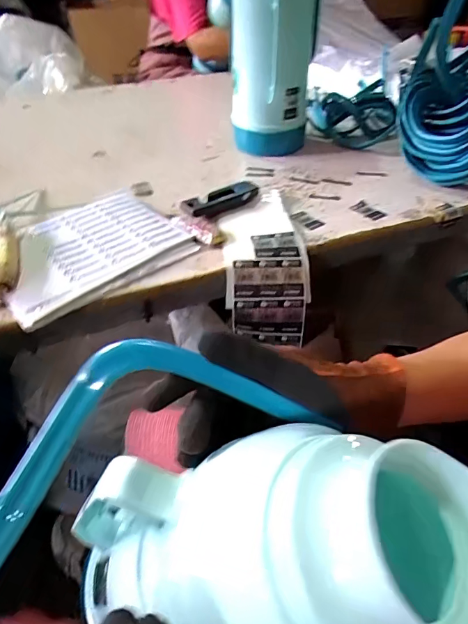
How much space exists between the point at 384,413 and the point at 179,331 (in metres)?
0.526

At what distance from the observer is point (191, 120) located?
0.979 metres

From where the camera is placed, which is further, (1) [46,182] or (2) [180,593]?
(1) [46,182]

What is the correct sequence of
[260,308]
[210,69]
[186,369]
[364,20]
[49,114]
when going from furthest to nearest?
[210,69], [364,20], [49,114], [260,308], [186,369]

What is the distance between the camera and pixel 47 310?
47.8 cm

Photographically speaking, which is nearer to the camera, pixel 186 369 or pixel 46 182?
pixel 186 369

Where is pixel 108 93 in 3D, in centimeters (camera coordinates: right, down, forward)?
(-38.5, -67.2, 123.8)

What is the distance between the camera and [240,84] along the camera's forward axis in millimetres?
773

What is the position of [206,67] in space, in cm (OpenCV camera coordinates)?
(-10.2, -90.4, 149.0)

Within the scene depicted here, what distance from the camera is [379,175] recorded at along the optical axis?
29.98 inches

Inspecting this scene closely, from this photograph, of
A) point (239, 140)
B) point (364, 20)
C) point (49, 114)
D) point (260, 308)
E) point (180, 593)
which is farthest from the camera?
point (364, 20)

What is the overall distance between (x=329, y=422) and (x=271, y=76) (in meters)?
0.663

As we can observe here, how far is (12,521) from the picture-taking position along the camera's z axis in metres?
0.212

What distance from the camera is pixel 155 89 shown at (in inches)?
44.40

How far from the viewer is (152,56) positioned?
65.12 inches

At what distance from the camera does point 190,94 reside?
1.047 m

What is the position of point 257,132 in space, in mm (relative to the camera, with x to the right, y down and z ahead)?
(48, -367, 823)

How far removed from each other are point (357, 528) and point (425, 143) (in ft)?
2.341

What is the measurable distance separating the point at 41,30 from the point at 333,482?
200.1cm

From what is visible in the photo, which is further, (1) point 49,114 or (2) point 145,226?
(1) point 49,114

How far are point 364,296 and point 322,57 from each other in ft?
2.552

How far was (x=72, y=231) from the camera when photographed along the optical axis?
61.6 centimetres

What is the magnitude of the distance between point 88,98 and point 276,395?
1.306 meters
